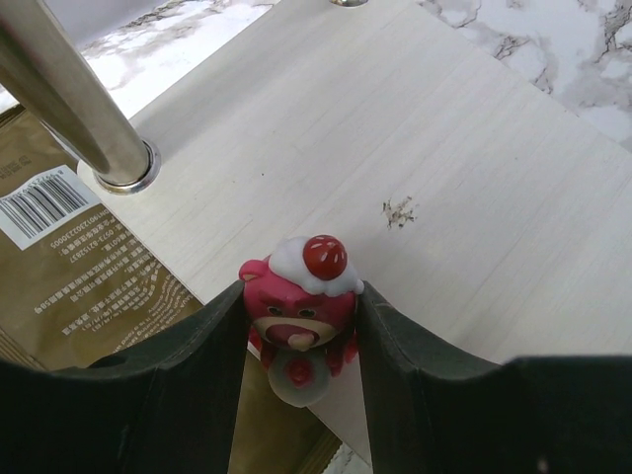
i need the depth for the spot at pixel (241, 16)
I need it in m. I'd say 0.297m.
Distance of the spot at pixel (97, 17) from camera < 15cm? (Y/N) N
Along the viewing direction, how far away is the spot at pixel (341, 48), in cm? Depth: 20.8cm.
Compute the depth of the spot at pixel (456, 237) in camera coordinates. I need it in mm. It's 179mm away.
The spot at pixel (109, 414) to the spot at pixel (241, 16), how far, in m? Roughly 0.318m in a straight line.
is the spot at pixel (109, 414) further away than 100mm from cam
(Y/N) N
